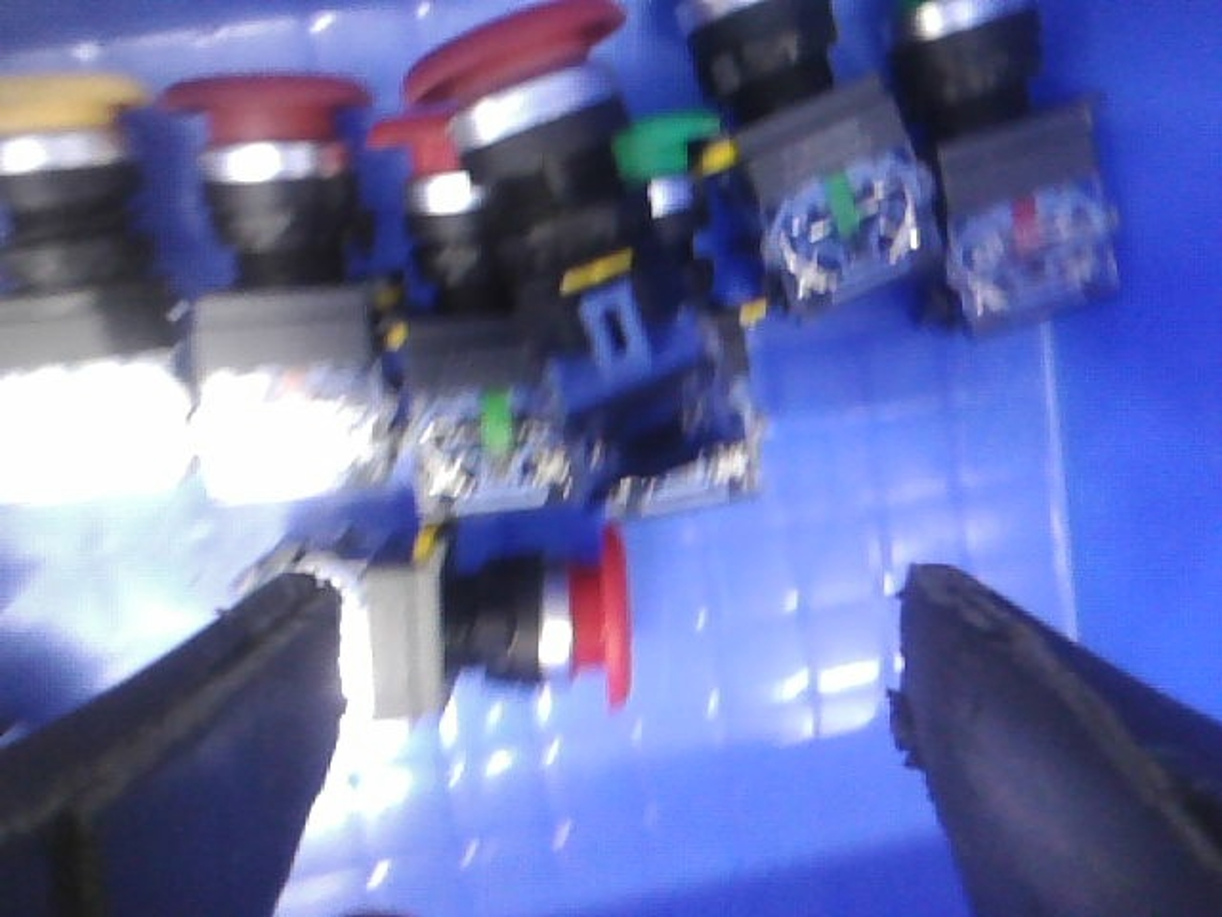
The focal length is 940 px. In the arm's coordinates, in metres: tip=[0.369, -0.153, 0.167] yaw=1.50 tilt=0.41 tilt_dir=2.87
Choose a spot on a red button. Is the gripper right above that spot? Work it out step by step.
Red button: pixel (526, 619)
Going straight down, the gripper lands at: (568, 602)
Offset right in the picture ≈ -0.009 m
Offset up in the picture ≈ -0.004 m
Picture right, in the arm's axes = (cos(yaw), sin(yaw)) = (cos(1.50), sin(1.50)) = (0.071, 0.997)
Picture up, in the arm's axes = (-sin(yaw), cos(yaw)) = (-0.997, 0.071)
Move = offset right × picture right + offset up × picture up = -0.009 × (0.071, 0.997) + (-0.004) × (-0.997, 0.071) = (0.003, -0.009) m
New position = tip + move = (0.369, -0.153) + (0.003, -0.009) = (0.372, -0.162) m
Distance to move = √(0.003² + (-0.009)²) = 0.009 m
Lined up (within 0.02 m)? 0.009 < 0.02, so yes
